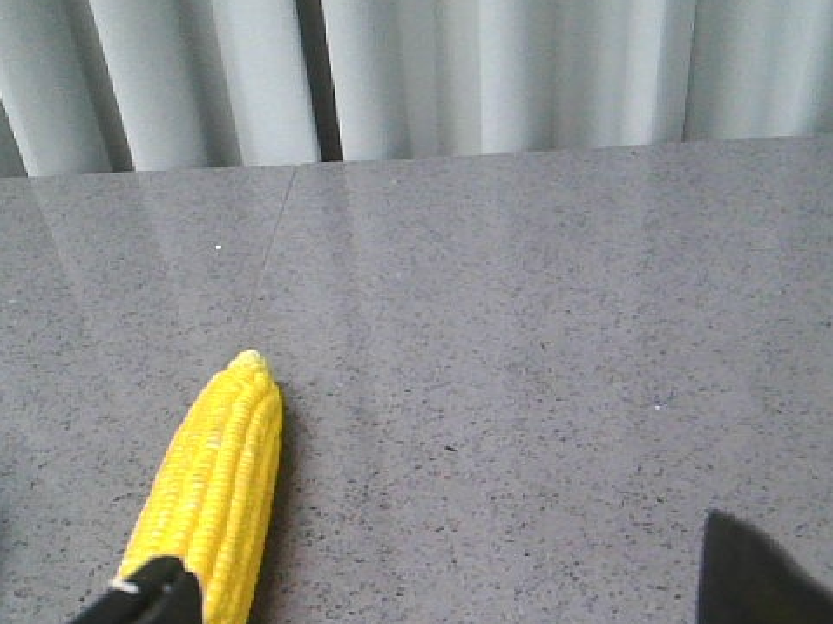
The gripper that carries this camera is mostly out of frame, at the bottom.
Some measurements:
forward reach from the fingertips to the corn @ (206,513) = 18.4 cm
the corn @ (206,513) lateral position vs fingertips = Left: 9.1 cm
